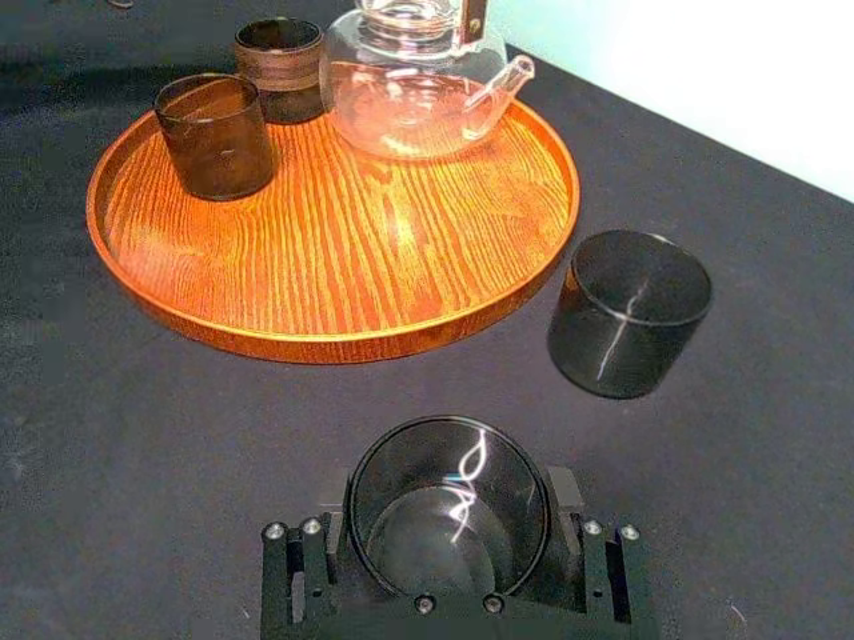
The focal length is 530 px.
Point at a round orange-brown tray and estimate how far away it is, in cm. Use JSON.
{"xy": [347, 239], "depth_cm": 33.7}
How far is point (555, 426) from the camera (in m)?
0.253
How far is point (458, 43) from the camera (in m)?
0.341
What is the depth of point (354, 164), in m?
0.393
